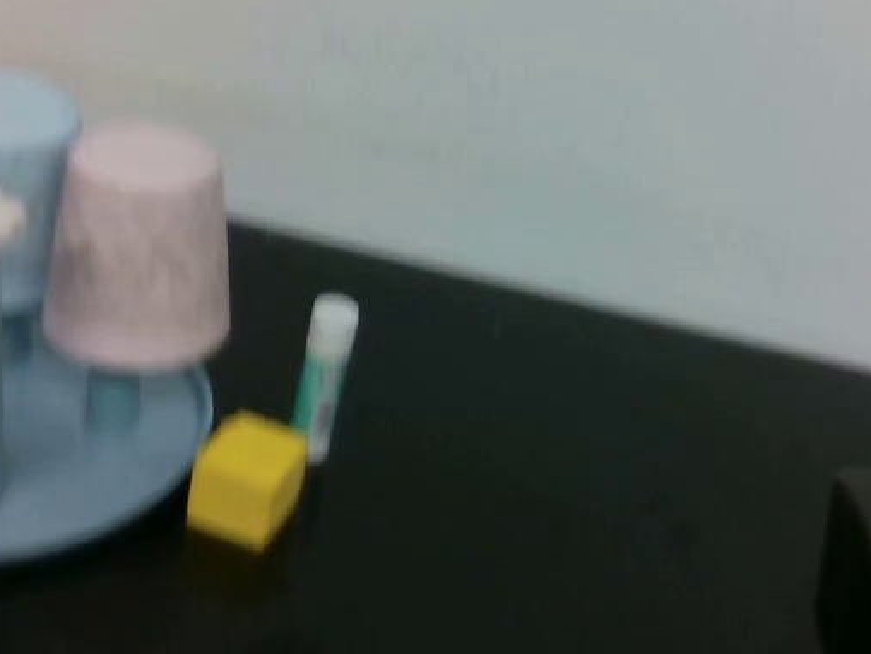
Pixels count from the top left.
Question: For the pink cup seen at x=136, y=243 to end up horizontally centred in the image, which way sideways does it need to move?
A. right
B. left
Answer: A

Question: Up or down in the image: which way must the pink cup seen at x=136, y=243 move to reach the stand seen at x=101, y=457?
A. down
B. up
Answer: A

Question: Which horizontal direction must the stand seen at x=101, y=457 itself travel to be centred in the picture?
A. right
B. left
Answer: A

